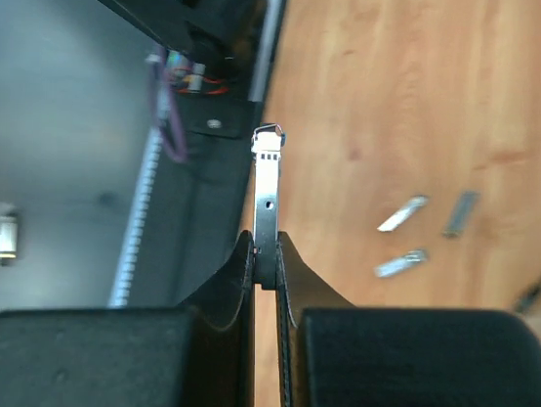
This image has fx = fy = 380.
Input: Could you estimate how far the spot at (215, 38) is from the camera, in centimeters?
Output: 34.9 cm
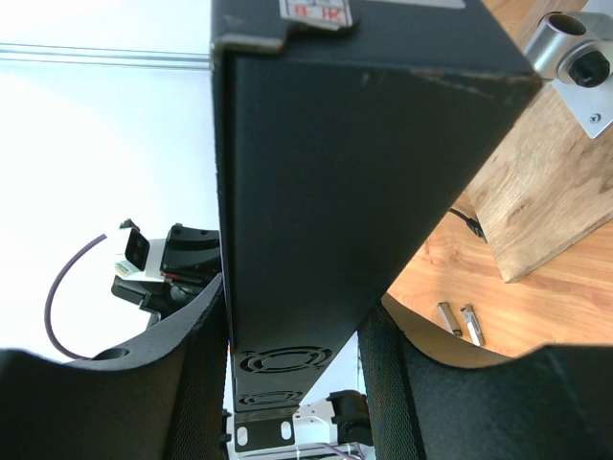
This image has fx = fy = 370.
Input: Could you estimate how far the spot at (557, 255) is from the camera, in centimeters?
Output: 36.3 cm
